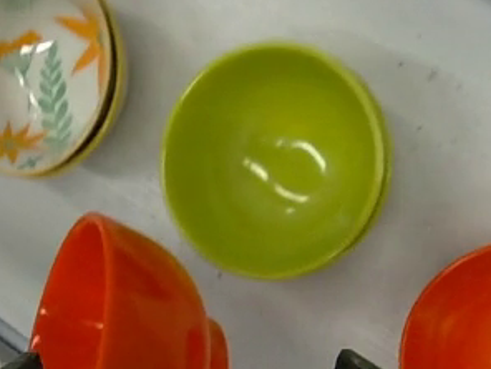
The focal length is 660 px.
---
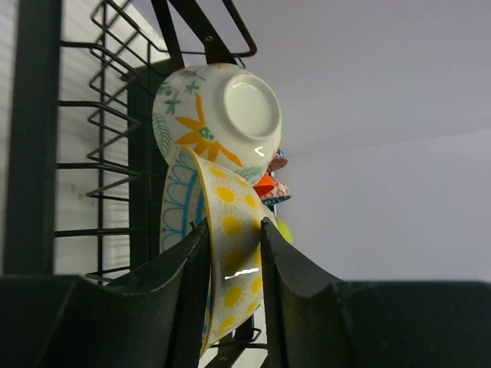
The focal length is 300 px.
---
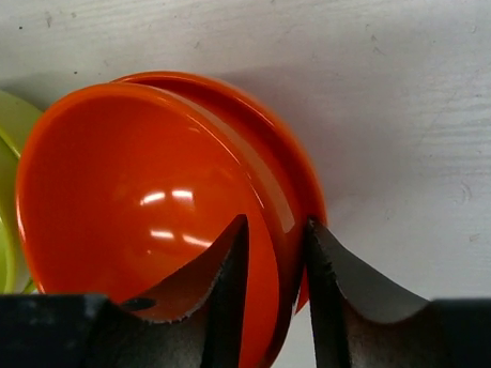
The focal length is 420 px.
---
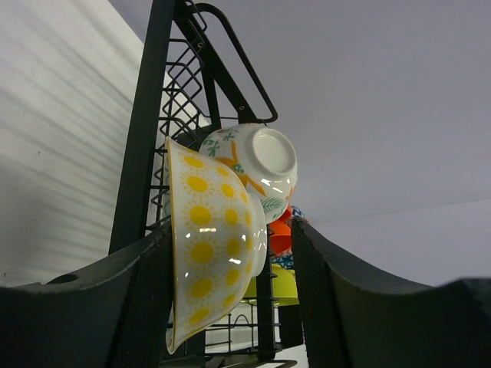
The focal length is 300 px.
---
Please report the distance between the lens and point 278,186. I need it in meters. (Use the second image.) 0.552 m
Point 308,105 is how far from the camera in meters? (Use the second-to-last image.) 0.182 m
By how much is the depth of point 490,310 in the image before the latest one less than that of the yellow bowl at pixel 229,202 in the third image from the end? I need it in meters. 0.119 m
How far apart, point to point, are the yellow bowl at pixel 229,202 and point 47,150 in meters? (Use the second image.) 0.080 m
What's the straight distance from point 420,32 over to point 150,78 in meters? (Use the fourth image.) 0.389 m
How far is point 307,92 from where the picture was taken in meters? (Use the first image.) 0.327 m
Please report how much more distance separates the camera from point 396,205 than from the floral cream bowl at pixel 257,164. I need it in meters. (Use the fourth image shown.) 0.684 m
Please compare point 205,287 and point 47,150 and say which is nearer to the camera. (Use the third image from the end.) point 47,150
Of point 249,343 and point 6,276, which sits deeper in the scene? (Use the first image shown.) point 6,276
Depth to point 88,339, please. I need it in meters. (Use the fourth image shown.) 0.067 m
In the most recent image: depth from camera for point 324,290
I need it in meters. 0.066 m
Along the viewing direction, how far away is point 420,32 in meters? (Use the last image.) 0.404 m
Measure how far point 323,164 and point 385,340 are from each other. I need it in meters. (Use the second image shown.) 1.055 m
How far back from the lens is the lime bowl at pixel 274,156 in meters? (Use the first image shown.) 0.349 m
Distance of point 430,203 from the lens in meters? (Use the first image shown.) 0.346 m
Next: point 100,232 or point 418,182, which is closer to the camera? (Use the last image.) point 100,232
